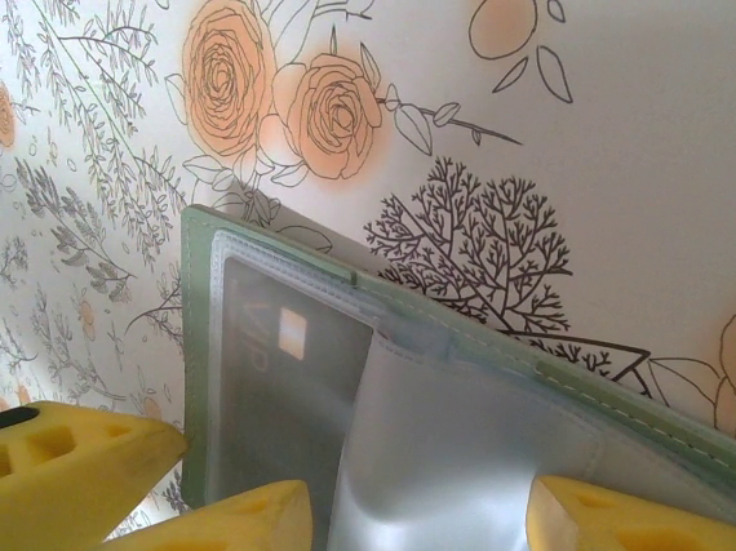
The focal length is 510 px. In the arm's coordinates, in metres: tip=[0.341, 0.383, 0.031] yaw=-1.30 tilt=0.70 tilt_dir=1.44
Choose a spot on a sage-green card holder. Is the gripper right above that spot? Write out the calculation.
Sage-green card holder: at (417, 420)
Where the gripper would land: (455, 477)
Error right in the image ≈ -0.007 m
Error up in the image ≈ 0.012 m
Image right, in the arm's axes = (cos(yaw), sin(yaw)) = (cos(-1.30), sin(-1.30)) = (0.267, -0.964)
Image up, in the arm's axes = (-sin(yaw), cos(yaw)) = (0.964, 0.267)
Move = error right × image right + error up × image up = -0.007 × (0.267, -0.964) + 0.012 × (0.964, 0.267) = (0.010, 0.010) m
Target = tip + move = (0.341, 0.383) + (0.010, 0.010) = (0.351, 0.393) m
Distance to move = √(0.010² + 0.010²) = 0.014 m
Lined up (within 0.02 m)? 0.014 < 0.02, so yes
